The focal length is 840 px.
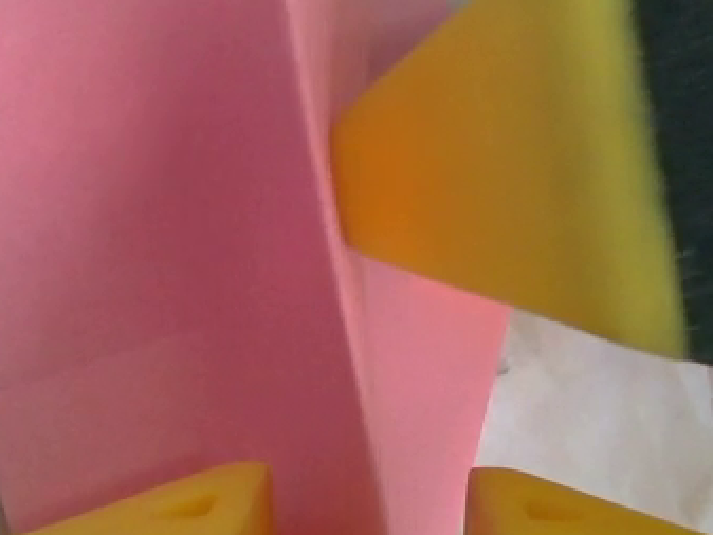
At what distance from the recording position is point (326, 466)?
0.352 feet

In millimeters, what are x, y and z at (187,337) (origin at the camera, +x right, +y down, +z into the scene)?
(-20, 8, 102)

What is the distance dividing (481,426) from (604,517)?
5.5 cm

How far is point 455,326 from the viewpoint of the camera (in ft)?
0.435

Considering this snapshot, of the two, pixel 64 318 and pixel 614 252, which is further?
pixel 64 318

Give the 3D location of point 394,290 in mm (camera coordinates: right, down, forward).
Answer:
(6, 3, 125)

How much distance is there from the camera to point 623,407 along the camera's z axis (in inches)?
6.23

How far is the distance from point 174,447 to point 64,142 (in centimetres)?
3.8

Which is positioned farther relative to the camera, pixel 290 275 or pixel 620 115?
pixel 290 275

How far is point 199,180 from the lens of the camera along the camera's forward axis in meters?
0.107

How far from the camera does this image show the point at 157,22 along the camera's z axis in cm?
10.7

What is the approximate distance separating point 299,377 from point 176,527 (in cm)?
3.4

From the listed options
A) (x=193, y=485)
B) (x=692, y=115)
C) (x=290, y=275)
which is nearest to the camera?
(x=692, y=115)

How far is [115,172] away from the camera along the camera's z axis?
100 millimetres

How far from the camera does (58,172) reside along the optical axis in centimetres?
9.6

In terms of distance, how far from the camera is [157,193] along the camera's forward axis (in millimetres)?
103

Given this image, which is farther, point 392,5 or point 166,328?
point 392,5

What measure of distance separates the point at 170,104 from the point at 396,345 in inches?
1.84

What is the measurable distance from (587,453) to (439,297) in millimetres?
44

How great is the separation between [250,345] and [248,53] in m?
0.041

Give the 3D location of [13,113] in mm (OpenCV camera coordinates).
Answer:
(-39, -18, 94)

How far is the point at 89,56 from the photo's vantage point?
0.101 m

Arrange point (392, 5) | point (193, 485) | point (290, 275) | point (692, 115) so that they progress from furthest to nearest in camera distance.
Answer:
point (392, 5) > point (290, 275) > point (193, 485) > point (692, 115)
